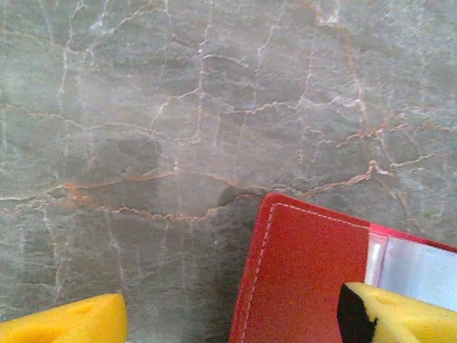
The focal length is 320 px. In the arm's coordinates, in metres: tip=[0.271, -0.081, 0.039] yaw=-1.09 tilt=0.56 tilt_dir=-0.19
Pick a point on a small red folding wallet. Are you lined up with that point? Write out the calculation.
Small red folding wallet: at (308, 248)
Going straight down, the gripper lands at: (202, 272)
Offset right in the picture ≈ 0.045 m
Offset up in the picture ≈ 0.006 m
Picture right, in the arm's axes = (cos(yaw), sin(yaw)) = (cos(-1.09), sin(-1.09)) = (0.462, -0.887)
Picture up, in the arm's axes = (-sin(yaw), cos(yaw)) = (0.887, 0.462)
Move = offset right × picture right + offset up × picture up = 0.045 × (0.462, -0.887) + 0.006 × (0.887, 0.462) = (0.026, -0.037) m
Goal = tip + move = (0.271, -0.081) + (0.026, -0.037) = (0.297, -0.118) m
Distance to move = √(0.026² + (-0.037)²) = 0.045 m
Lined up (within 0.02 m)? 0.045 ≥ 0.02, so no
